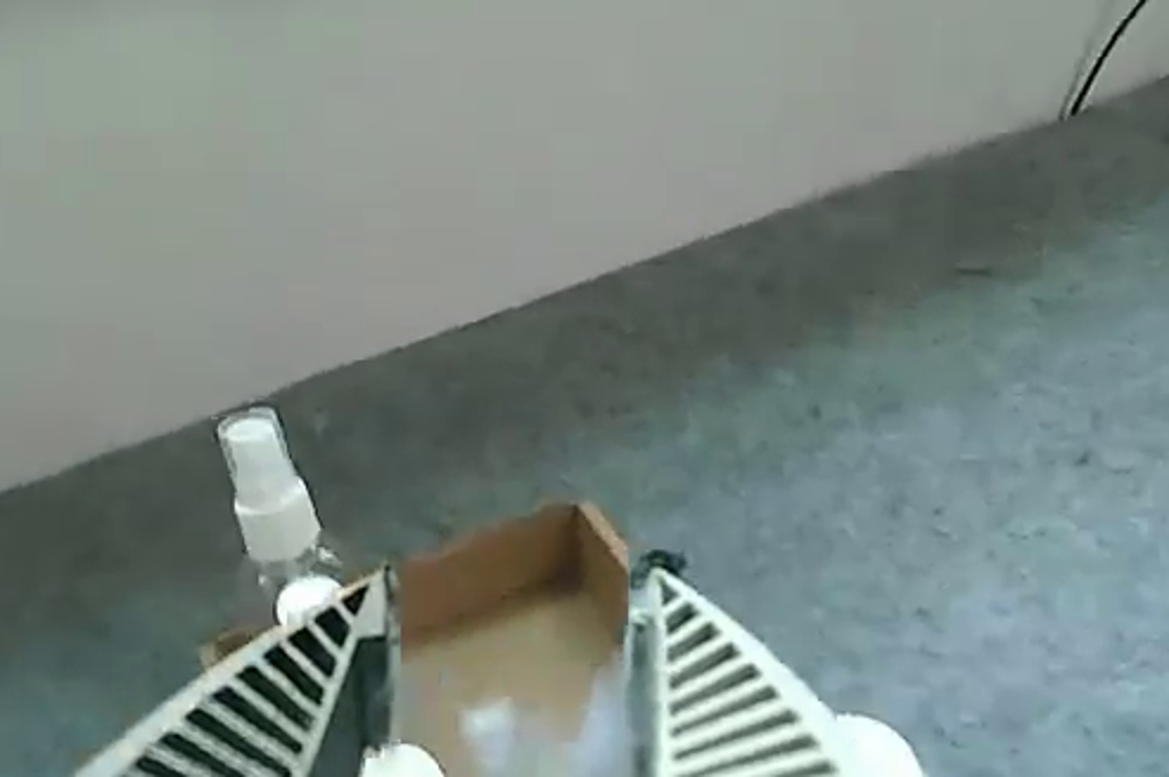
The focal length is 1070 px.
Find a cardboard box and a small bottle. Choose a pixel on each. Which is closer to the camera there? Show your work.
Cardboard box: pixel (515, 612), depth ~ 42.4 cm
Small bottle: pixel (299, 572), depth ~ 31.8 cm
Compare the depths: 31.8 < 42.4
Answer: small bottle
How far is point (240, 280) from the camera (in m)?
0.480
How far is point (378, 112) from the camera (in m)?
0.459
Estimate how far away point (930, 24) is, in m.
0.561
